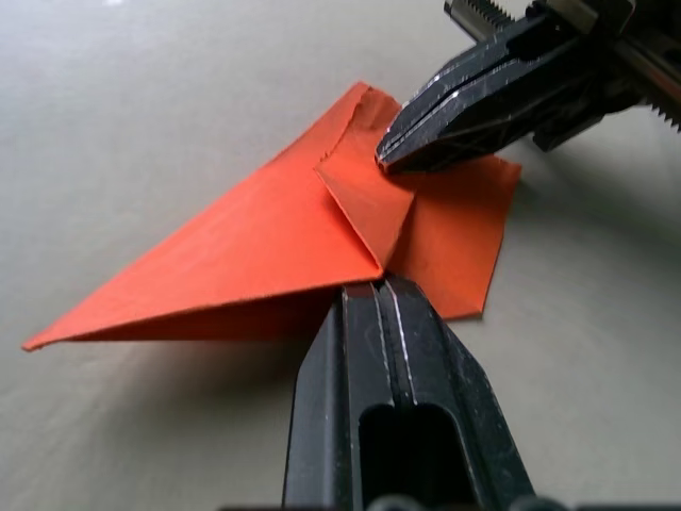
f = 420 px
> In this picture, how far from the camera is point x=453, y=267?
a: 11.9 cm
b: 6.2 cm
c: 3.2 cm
a
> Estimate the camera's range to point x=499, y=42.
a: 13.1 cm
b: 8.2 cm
a
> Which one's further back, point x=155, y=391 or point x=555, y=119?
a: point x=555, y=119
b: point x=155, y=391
a
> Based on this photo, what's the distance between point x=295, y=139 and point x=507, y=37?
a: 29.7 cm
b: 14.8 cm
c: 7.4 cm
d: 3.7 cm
c
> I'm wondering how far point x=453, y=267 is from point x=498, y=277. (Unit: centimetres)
1.7 cm
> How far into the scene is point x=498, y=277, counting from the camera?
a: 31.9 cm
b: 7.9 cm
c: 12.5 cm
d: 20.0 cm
c
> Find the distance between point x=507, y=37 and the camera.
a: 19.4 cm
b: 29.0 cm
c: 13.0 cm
c
